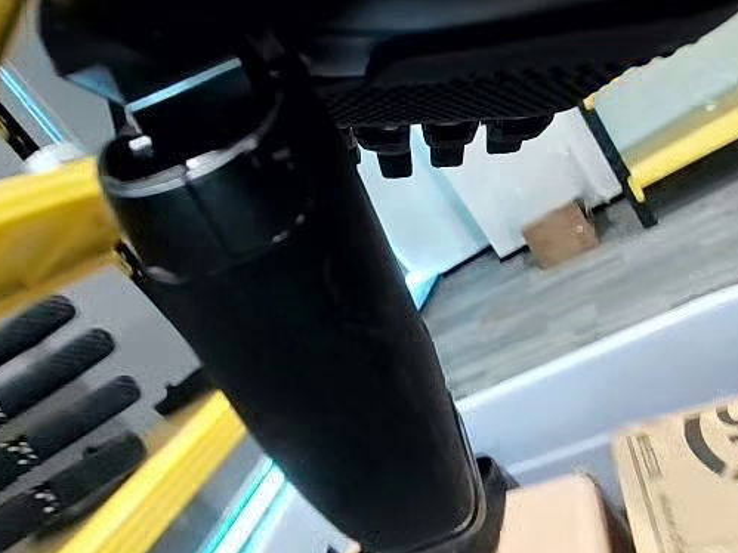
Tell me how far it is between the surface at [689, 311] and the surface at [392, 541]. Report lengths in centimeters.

36.7 centimetres

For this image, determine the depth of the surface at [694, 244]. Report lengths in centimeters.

123.8 centimetres

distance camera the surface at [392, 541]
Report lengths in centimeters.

9.0 centimetres

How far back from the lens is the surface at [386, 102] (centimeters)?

7.2 centimetres

